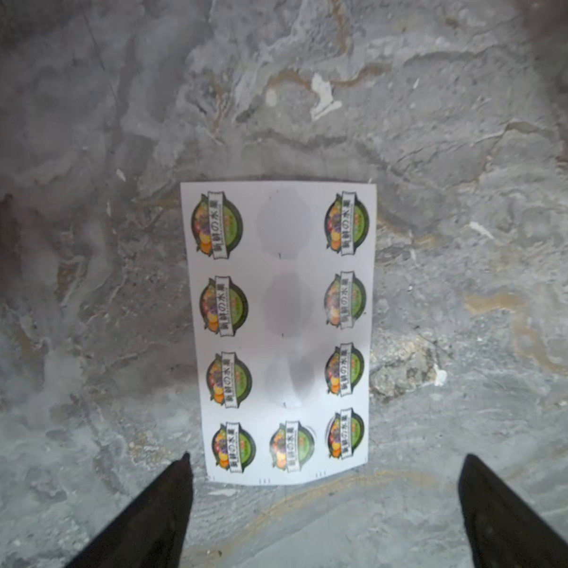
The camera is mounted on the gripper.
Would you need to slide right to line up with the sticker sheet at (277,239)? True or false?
False
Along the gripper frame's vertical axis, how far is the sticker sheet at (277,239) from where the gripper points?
Up: 1.9 in
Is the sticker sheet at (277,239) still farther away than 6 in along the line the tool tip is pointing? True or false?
False
